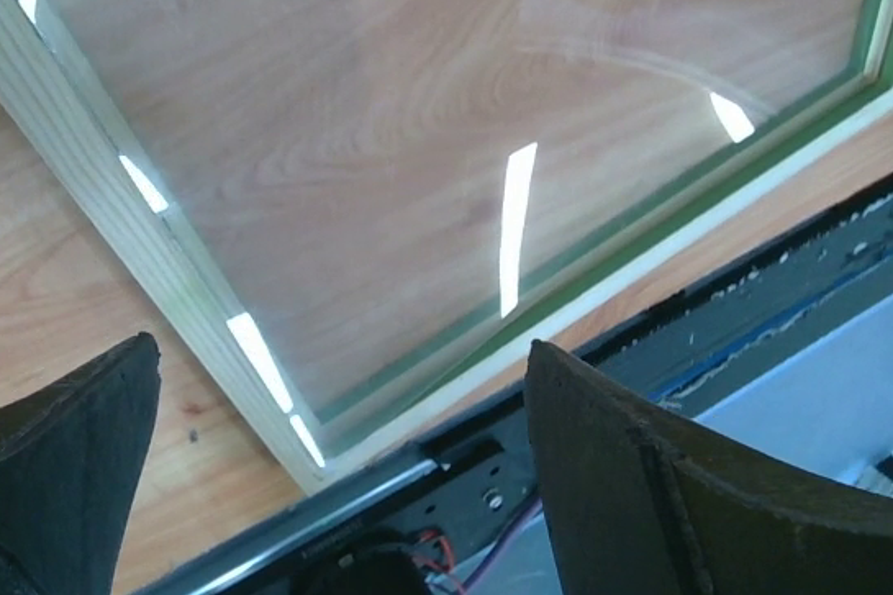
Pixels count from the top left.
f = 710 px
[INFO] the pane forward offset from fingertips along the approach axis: 0.10 m
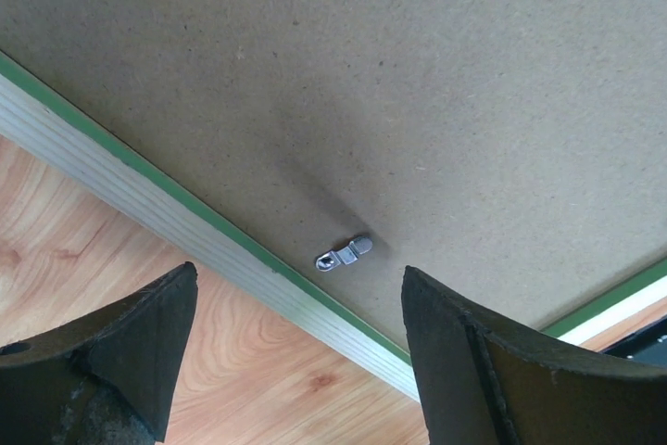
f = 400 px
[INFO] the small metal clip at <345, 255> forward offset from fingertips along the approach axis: 0.01 m
